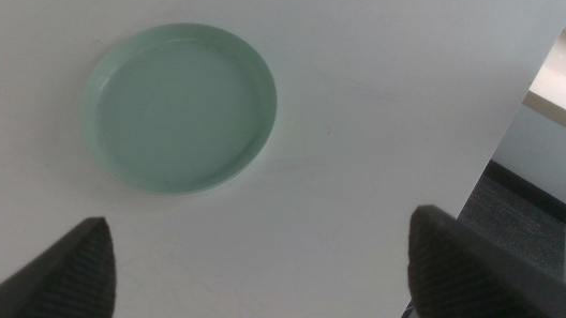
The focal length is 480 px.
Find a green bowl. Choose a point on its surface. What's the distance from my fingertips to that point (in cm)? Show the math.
Where the fingertips would meet: pixel (269, 244), depth ≈ 11.9 cm
Green bowl: pixel (178, 105), depth ≈ 49.5 cm
Forward = object depth - fingertip depth = 49.5 - 11.9 = 37.6 cm
Right of the fingertips ≈ -8.1 cm
Down from the fingertips ≈ -5.1 cm
Total distance = sqrt(forward^2 + right^2 + down^2) = sqrt(37.6^2 + (-8.1)^2 + (-5.1)^2) = 38.8 cm
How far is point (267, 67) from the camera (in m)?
0.492
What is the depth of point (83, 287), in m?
0.098
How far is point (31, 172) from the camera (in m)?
0.456
